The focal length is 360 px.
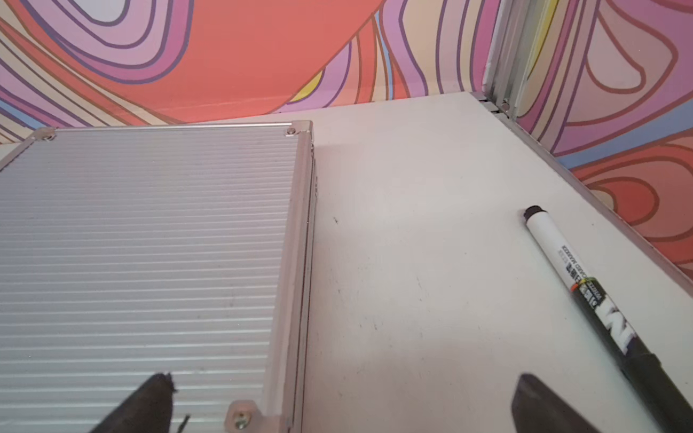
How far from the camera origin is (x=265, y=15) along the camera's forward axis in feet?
1.25

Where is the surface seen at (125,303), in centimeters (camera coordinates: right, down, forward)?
(-9.9, 3.6, 16.1)

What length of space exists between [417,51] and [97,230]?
0.39 m

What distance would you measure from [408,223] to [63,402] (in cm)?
21.8

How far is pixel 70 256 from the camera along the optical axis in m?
0.18

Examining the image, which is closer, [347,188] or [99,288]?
[99,288]

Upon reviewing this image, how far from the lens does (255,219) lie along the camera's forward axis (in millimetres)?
201

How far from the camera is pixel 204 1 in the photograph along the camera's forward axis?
364 mm

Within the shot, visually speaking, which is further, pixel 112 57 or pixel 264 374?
pixel 112 57

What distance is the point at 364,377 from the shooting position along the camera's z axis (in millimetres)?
197

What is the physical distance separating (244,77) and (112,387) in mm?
355

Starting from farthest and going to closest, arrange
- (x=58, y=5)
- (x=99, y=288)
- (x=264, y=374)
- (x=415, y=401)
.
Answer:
(x=58, y=5) → (x=415, y=401) → (x=99, y=288) → (x=264, y=374)

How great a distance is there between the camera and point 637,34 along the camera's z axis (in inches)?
11.45

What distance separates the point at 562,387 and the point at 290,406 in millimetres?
144

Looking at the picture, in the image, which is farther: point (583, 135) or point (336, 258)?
point (583, 135)

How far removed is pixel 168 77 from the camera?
0.40 m

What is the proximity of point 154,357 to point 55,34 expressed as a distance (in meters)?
0.39

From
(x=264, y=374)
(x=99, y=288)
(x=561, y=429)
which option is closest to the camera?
(x=561, y=429)

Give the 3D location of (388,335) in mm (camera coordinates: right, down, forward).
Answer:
(24, 63, 213)

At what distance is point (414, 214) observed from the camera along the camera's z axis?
28.8cm

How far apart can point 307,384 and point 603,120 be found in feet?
1.11

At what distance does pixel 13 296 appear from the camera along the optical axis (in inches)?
6.32

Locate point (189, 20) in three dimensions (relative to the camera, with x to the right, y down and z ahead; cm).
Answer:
(-17.0, -19.8, 37.1)
